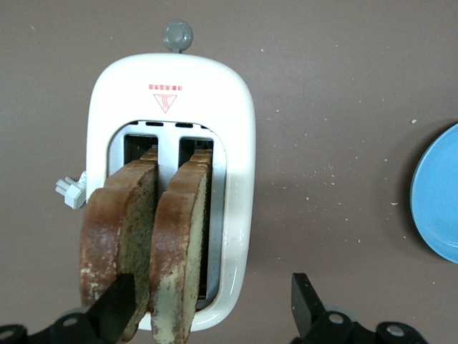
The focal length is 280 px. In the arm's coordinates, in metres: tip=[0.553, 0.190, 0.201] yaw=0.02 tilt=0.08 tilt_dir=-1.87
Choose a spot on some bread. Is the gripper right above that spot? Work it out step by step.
Bread: at (182, 216)
Where the gripper would land: (219, 245)
Offset right in the image ≈ -0.014 m
Offset up in the image ≈ 0.044 m
Image right, in the arm's axes = (cos(yaw), sin(yaw)) = (cos(0.02), sin(0.02)) = (1.000, 0.020)
Image up, in the arm's axes = (-sin(yaw), cos(yaw)) = (-0.020, 1.000)
Move = offset right × image right + offset up × image up = -0.014 × (1.000, 0.020) + 0.044 × (-0.020, 1.000) = (-0.015, 0.044) m
New position = tip + move = (0.553, 0.190) + (-0.015, 0.044) = (0.538, 0.234) m
Distance to move = √((-0.015)² + 0.044²) = 0.046 m
Lined up (within 0.02 m)? 0.046 ≥ 0.02, so no
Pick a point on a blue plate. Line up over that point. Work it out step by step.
Blue plate: at (434, 183)
Where the gripper would land: (219, 245)
Offset right in the image ≈ 0.272 m
Offset up in the image ≈ 0.014 m
Image right, in the arm's axes = (cos(yaw), sin(yaw)) = (cos(0.02), sin(0.02)) = (1.000, 0.020)
Image up, in the arm's axes = (-sin(yaw), cos(yaw)) = (-0.020, 1.000)
Move = offset right × image right + offset up × image up = 0.272 × (1.000, 0.020) + 0.014 × (-0.020, 1.000) = (0.272, 0.019) m
New position = tip + move = (0.553, 0.190) + (0.272, 0.019) = (0.825, 0.209) m
Distance to move = √(0.272² + 0.019²) = 0.273 m
Lined up before moving (within 0.02 m)? 0.273 ≥ 0.02, so no
